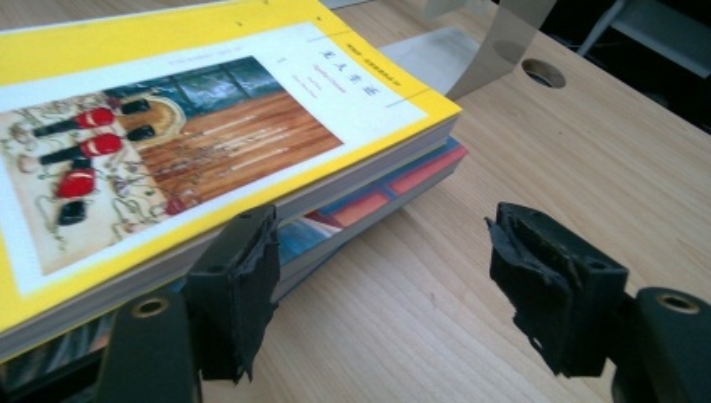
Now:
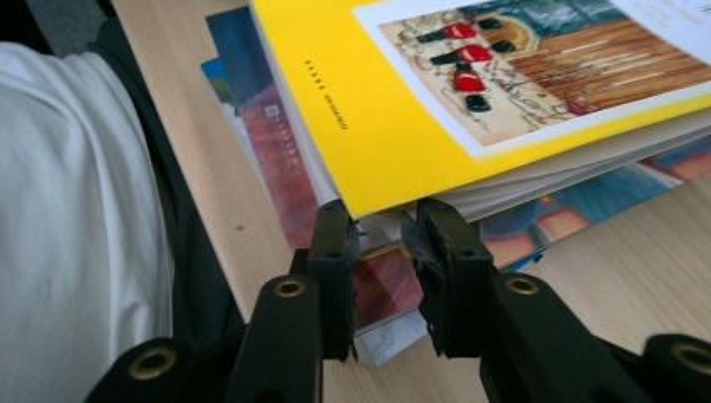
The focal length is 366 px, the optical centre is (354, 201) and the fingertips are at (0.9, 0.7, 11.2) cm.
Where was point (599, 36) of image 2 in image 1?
[249, 111]
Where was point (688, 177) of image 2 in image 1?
[346, 223]
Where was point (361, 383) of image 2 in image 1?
out of view
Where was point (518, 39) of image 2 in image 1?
[163, 122]
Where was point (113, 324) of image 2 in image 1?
out of view
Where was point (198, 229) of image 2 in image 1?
out of view
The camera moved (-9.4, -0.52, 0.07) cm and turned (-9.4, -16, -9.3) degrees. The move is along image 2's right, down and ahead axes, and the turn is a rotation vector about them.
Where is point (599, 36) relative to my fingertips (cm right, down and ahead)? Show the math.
Match in image 1: (249, 111)
Lens distortion: small
Without the rotation = (249, 111) rotated by (9.4, 16, 9.3) degrees = (372, 40)
Parallax in x = 372 - 599 = -227 px
Pixels from centre = 372 - 354 = 18 px
Depth = (focal length · move right - pixels from centre · move ahead) / parallax = (366 · (-9.4) - 18 · 0.07) / (-227) = (-3440.4 - 1.26) / (-227) = -3441.66 / (-227) = 15.2 cm
Right of the camera ≈ 10.3 cm
Down from the camera ≈ -7.0 cm
Offset = (right, down, depth) - fingertips = (10.3, -7.0, 15.2) - (0.9, 0.7, 11.2) = (9.4, -7.7, 4.0) cm
Would the fingertips close on that exact spot? no
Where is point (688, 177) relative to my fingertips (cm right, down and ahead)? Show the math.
Match in image 1: (346, 223)
Lens distortion: small
Without the rotation = (346, 223) rotated by (9.4, 16, 9.3) degrees = (452, 169)
Parallax in x = 452 - 688 = -236 px
Pixels from centre = 452 - 354 = 98 px
Depth = (focal length · move right - pixels from centre · move ahead) / parallax = (366 · (-9.4) - 98 · 0.07) / (-236) = (-3440.4 - 6.86) / (-236) = -3447.26 / (-236) = 14.6 cm
Right of the camera = (x - centre x) · depth / focal length = (688 - 354) · 14.6 / 366 = 13.3 cm
Down from the camera = (y - centre y) · depth / focal length = (177 - 201) · 14.6 / 366 = -1.0 cm
Offset = (right, down, depth) - fingertips = (13.3, -1.0, 14.6) - (0.9, 0.7, 11.2) = (12.4, -1.7, 3.4) cm
Would the fingertips close on that exact spot? no
